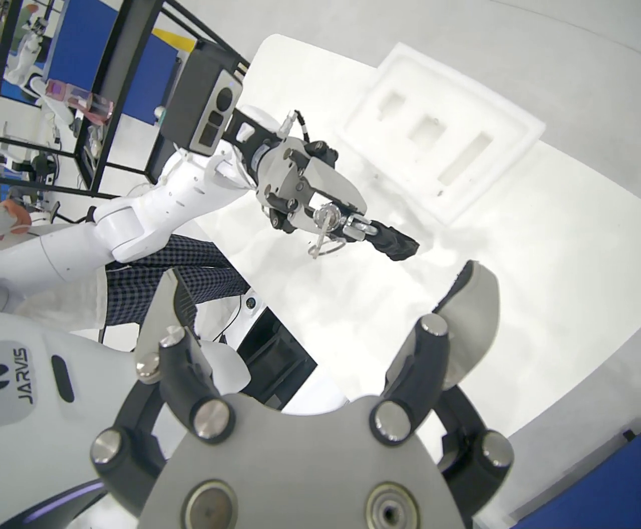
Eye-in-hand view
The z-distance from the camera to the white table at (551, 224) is 35.4 centimeters.
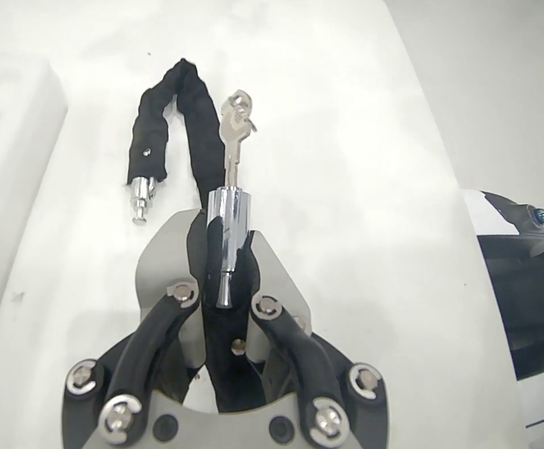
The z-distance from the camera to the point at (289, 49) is 33.4 centimeters.
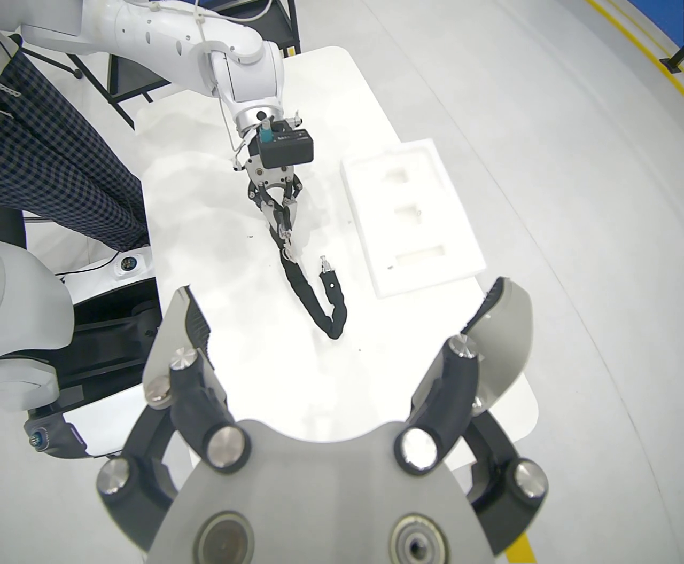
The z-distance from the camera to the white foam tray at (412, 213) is 51.1 centimeters.
